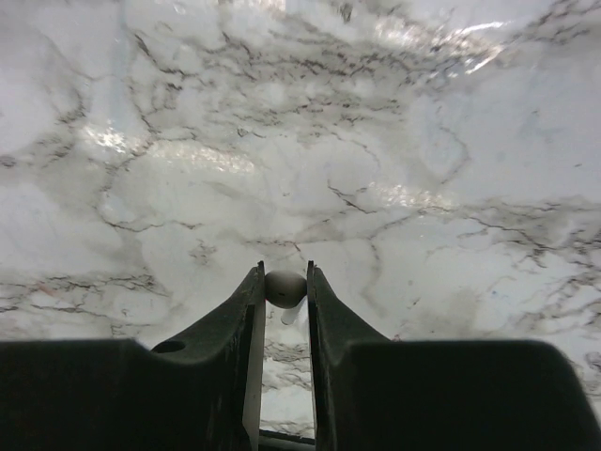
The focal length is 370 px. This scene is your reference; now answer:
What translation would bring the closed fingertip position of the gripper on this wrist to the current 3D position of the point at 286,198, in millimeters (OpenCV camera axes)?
(-2, -35, 45)

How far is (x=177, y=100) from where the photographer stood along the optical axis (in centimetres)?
17.5

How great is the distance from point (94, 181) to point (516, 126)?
0.215 meters

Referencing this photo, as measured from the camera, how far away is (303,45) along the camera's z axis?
16.2 cm

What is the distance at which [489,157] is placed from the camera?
180 mm

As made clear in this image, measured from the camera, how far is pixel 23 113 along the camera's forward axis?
180 millimetres

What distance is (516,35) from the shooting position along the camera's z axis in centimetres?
15.7

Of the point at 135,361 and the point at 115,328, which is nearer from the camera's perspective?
the point at 135,361

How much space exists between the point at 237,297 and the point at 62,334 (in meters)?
0.199

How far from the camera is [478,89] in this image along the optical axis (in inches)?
6.58

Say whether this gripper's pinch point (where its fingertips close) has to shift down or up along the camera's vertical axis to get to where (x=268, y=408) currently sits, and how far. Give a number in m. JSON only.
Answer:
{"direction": "down", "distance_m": 0.017}

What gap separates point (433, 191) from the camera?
189 mm

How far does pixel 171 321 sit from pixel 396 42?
202 mm

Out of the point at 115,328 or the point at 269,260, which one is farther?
the point at 115,328

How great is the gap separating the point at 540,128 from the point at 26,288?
302 mm

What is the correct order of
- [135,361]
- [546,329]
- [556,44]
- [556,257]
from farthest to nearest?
[546,329] > [556,257] > [556,44] > [135,361]

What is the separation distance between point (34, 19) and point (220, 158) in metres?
0.100

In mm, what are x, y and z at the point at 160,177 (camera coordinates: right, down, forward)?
(-74, -26, 192)

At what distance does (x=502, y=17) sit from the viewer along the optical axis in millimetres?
154

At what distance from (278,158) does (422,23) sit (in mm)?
87

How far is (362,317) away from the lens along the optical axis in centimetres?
22.5

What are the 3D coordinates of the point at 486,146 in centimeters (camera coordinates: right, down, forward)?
(8.9, -4.0, 17.8)

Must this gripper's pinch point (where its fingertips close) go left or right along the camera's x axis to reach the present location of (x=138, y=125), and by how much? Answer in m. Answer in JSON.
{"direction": "left", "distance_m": 0.075}

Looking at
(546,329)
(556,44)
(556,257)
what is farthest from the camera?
(546,329)

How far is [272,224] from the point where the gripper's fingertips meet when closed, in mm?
57

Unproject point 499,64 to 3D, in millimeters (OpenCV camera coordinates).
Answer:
(87, -73, 162)
